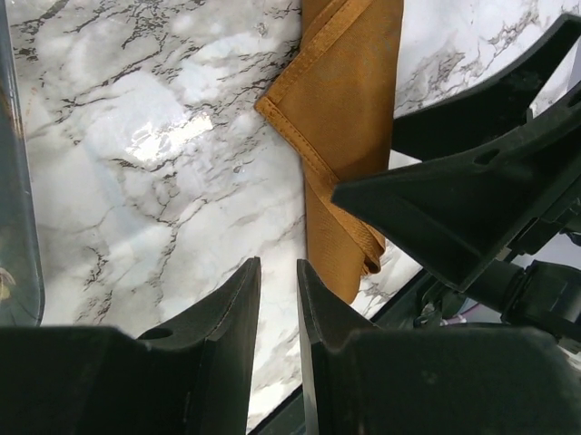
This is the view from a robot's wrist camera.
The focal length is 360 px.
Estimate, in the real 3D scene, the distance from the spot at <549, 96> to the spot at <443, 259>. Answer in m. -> Roughly 0.433 meters
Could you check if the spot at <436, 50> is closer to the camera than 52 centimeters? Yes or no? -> Yes
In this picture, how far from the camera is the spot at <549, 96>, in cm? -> Roughly 46.4 centimeters
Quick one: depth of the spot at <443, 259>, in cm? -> Roughly 17.5 centimeters
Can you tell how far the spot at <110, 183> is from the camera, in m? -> Roughly 0.153 meters
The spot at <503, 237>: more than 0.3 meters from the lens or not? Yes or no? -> No
